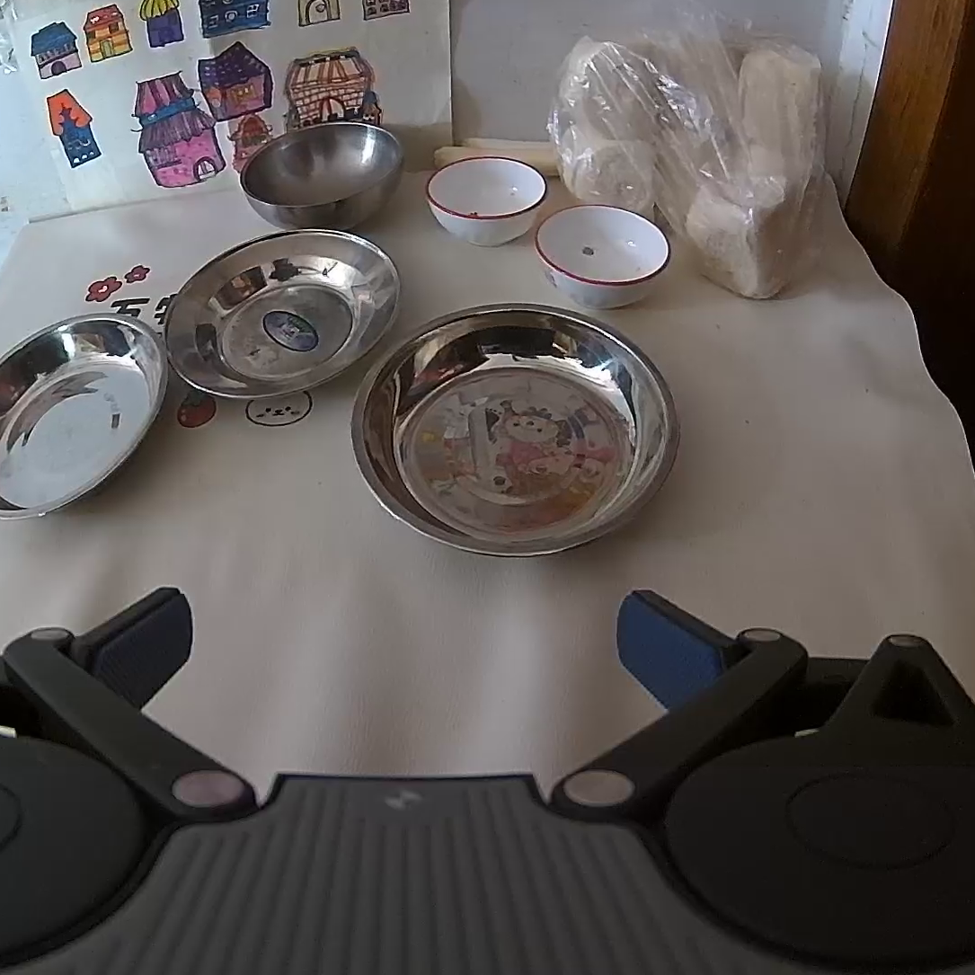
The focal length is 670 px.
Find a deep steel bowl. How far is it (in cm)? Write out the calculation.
Position in the image: (509, 429)
Edge pixels: (352, 430), (678, 430)
Size in pixels = 678 − 352 = 326 px
Real size ≈ 16.4 cm
Depth = focal length × real size / size in pixels = 670 × 16.4 / 326 = 33.7 cm
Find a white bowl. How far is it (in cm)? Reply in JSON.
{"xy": [488, 198], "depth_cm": 49.6}
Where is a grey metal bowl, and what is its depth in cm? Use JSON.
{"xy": [333, 172], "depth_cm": 50.6}
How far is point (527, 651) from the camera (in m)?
0.286
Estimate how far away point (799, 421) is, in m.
0.344
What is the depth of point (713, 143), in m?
0.356
